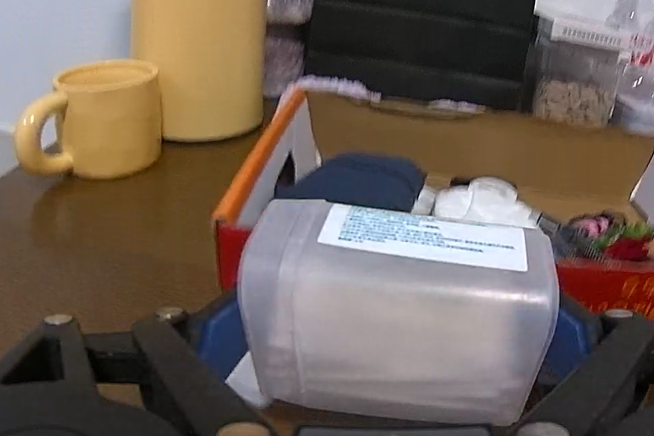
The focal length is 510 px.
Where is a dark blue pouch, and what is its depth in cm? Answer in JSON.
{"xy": [357, 185], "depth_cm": 31.3}
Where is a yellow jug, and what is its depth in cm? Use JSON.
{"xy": [204, 2], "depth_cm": 40.7}
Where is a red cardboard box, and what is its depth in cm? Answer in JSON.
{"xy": [653, 298], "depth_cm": 21.2}
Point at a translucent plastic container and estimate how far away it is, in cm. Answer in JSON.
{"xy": [400, 308], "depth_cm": 11.2}
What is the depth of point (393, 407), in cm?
12.0
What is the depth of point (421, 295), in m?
0.11
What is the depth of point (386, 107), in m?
0.41
